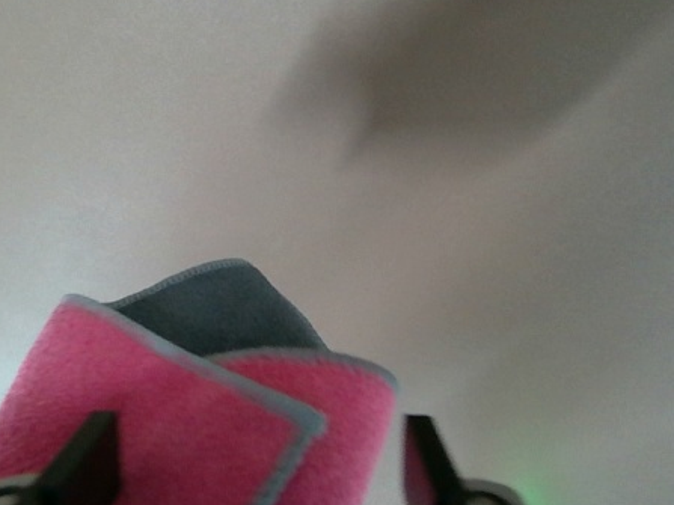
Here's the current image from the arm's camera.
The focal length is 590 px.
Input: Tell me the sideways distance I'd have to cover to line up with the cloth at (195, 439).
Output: 0.017 metres to the left.
